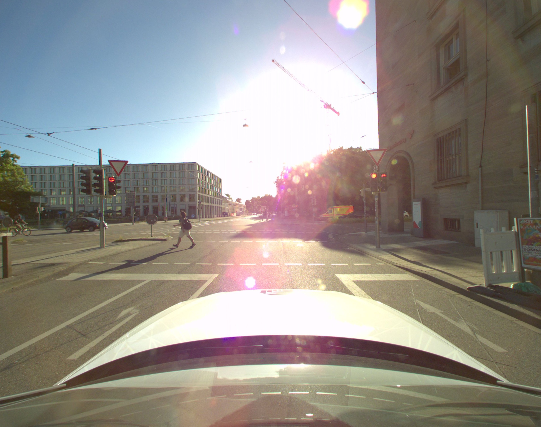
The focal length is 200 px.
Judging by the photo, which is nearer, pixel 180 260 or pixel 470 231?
pixel 180 260

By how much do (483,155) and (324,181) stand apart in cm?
3986

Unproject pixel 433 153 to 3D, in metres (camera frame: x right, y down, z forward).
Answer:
(7.46, -2.72, 9.48)

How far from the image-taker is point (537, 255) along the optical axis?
3.45 m

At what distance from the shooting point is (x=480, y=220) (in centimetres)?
705

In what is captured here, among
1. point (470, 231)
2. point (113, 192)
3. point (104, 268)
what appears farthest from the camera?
point (113, 192)

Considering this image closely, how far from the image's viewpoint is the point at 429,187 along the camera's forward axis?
9.83m

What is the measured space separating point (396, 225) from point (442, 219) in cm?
449

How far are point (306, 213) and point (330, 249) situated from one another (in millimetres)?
64169

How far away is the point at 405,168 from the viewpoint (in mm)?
13676

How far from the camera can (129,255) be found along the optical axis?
7480mm

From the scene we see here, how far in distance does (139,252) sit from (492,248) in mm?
10370

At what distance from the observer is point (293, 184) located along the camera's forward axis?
47.0 meters

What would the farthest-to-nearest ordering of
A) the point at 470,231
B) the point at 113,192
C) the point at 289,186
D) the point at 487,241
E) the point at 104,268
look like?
the point at 289,186 → the point at 113,192 → the point at 470,231 → the point at 104,268 → the point at 487,241

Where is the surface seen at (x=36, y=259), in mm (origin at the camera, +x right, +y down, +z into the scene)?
(-8309, 1610, 7061)

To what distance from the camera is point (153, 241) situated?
36.2 feet

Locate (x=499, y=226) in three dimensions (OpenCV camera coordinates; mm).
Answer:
(4083, 247, 3669)

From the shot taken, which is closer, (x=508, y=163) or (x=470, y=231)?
(x=508, y=163)

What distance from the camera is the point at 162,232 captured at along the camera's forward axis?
58.4 feet

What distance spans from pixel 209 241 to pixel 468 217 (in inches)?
458

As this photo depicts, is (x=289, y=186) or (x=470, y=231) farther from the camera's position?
(x=289, y=186)

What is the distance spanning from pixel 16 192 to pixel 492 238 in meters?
60.9

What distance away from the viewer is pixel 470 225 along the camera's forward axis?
7.78m
